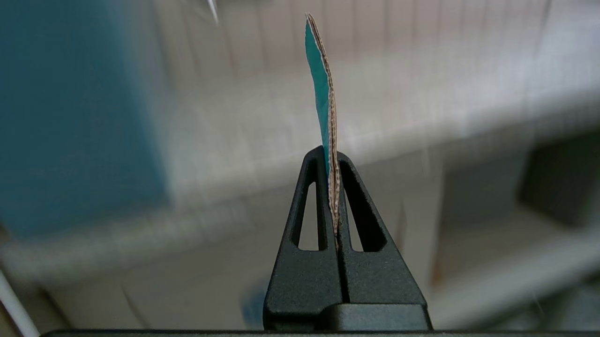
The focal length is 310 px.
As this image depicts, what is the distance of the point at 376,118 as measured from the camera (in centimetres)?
29.6

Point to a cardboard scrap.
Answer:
(328, 121)

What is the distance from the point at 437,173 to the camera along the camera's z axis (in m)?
0.330
